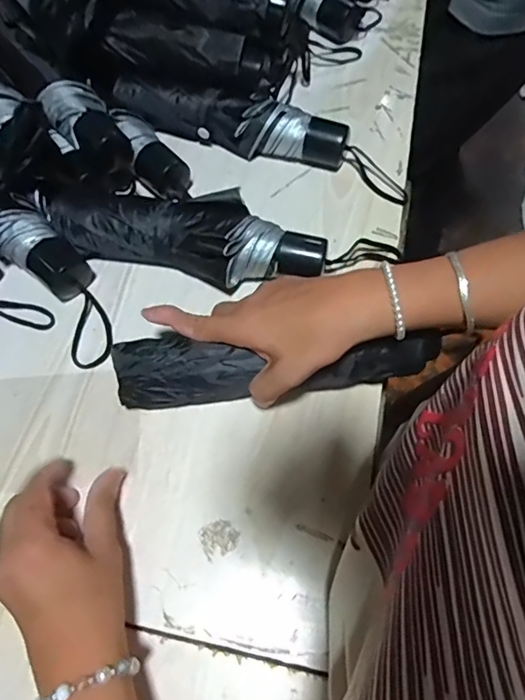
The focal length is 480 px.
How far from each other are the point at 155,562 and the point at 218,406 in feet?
0.394

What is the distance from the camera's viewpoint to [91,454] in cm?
37.4

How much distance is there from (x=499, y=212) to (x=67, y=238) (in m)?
1.350

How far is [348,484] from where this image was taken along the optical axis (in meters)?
0.357

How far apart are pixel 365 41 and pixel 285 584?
23.24 inches

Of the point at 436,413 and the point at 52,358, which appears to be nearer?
the point at 436,413

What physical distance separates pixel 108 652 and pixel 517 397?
0.253m

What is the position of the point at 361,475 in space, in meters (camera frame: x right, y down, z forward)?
(0.074, 0.094, 0.360)

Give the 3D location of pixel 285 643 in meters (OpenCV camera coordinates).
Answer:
(0.015, 0.193, 0.315)

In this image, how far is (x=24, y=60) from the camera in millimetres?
455

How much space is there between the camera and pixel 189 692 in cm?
30.6

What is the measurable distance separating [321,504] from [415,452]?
128 mm

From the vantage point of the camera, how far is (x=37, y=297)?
428mm

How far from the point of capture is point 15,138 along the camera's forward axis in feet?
1.257

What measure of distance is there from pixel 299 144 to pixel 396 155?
0.341 ft

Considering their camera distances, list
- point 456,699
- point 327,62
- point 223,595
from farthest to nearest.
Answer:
1. point 327,62
2. point 223,595
3. point 456,699

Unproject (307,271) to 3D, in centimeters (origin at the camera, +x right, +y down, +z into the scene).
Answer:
(3.8, -6.7, 40.6)

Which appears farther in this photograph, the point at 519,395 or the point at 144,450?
the point at 144,450

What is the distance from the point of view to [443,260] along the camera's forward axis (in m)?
0.312

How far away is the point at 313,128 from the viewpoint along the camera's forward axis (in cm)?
46.3

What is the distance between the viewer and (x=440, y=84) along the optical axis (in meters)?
0.764

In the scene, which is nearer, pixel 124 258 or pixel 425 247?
pixel 124 258

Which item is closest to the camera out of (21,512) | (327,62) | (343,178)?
(21,512)
